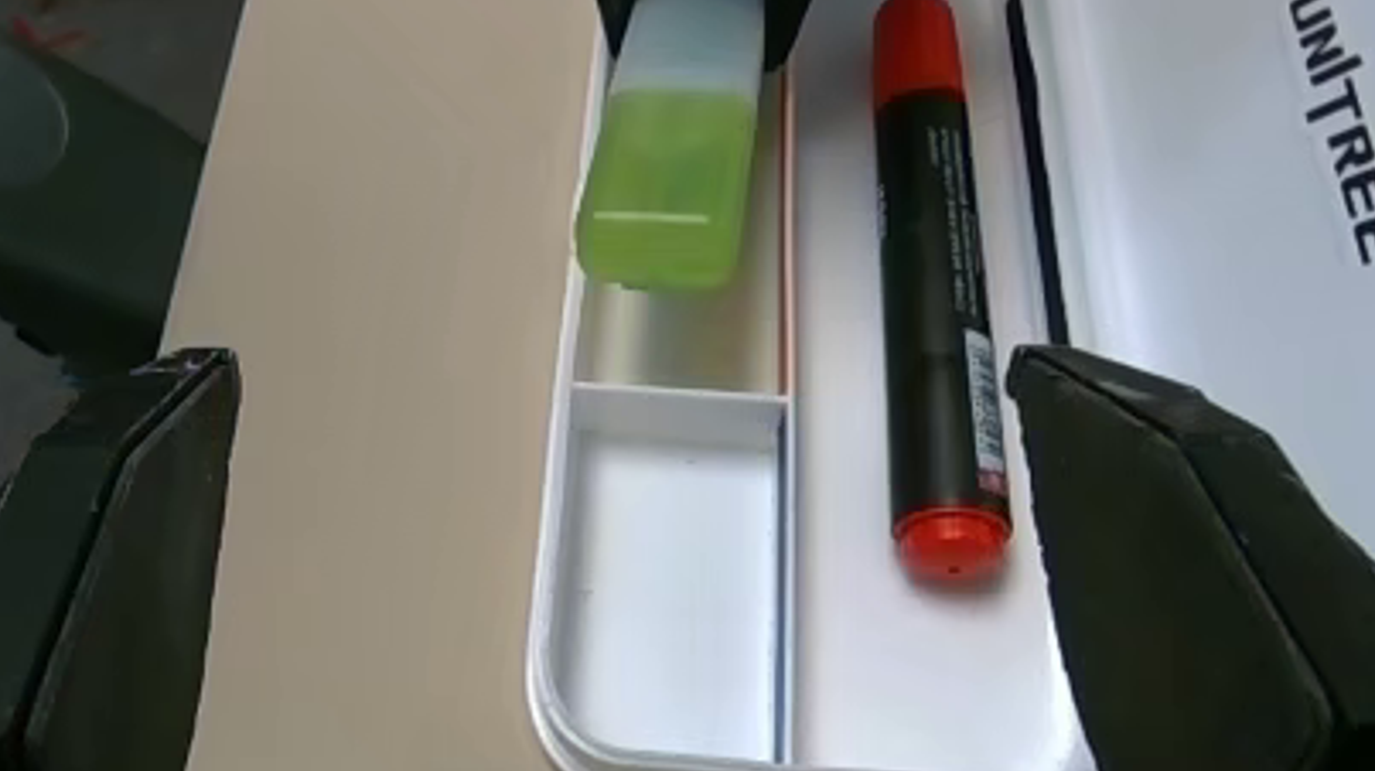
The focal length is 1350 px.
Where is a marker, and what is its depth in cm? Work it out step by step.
Pixel: (943, 458)
Edges: (884, 287), (982, 282)
Span in the image = √((982 − 884)² + (287 − 282)²) = 98 px
Physical span ≈ 1.6 cm
Depth = focal length × physical span ÷ span in the image = 1350 × 1.6 ÷ 98 = 22.0 cm
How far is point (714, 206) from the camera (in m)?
0.216
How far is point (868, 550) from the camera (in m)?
0.218
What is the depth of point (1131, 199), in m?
0.235
